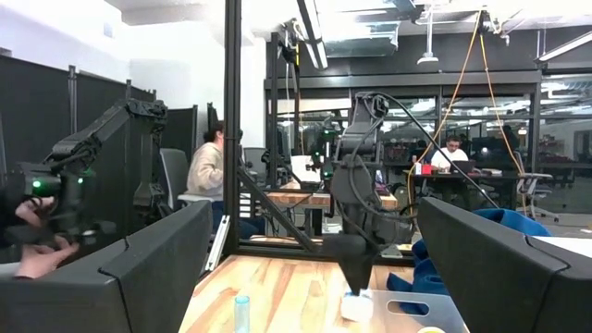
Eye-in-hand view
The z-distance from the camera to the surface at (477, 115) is 14 feet.
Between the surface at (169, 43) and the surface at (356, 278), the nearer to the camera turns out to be the surface at (356, 278).
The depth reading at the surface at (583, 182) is 13 feet.
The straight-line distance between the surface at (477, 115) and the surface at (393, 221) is 15 feet.
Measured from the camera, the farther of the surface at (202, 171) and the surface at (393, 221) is the surface at (202, 171).
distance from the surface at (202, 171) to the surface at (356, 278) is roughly 5 feet
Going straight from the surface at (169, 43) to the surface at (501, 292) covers 13 feet.
